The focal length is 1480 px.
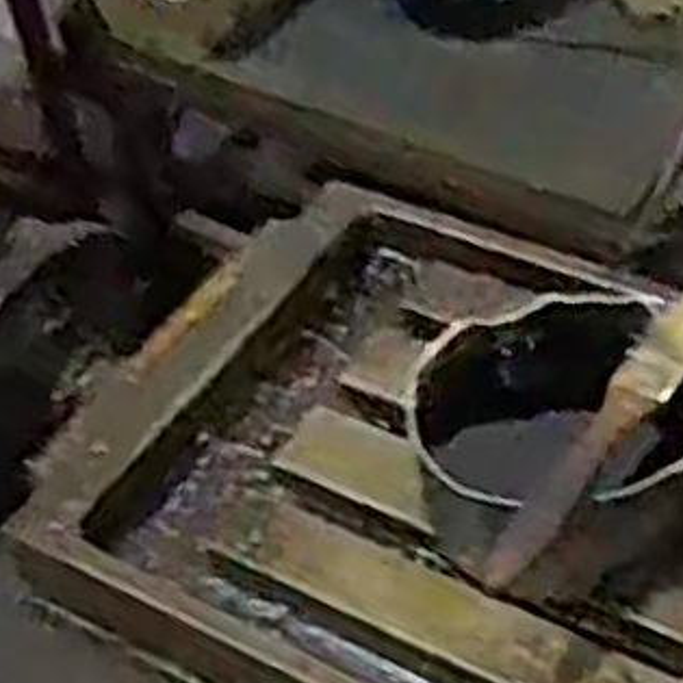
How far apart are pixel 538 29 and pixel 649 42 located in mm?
125

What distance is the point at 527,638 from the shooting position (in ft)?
1.722

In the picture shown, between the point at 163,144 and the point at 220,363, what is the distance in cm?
119.3

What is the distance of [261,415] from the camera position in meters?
0.659

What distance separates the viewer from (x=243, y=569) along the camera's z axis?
576 mm

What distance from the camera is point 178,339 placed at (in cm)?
66.1

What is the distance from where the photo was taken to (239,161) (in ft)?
5.905

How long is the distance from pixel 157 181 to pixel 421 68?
375 mm

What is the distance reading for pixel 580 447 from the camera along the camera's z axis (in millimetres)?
498

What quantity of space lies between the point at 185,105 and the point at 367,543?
126.2cm

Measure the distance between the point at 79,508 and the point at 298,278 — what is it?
0.482 feet

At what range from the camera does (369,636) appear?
0.559m

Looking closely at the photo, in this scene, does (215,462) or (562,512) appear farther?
(215,462)

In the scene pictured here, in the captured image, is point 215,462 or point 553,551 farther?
point 215,462

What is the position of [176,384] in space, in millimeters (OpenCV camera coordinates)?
(-70, 18, 639)

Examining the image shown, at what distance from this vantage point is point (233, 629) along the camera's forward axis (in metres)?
0.583

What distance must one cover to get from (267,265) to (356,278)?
0.046 metres

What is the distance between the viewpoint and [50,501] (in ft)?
1.983

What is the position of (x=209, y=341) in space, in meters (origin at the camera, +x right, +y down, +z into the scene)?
(-0.057, 0.000, 0.650)

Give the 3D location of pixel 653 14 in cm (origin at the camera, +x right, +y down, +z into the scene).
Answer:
(33.9, -35.5, 156.9)
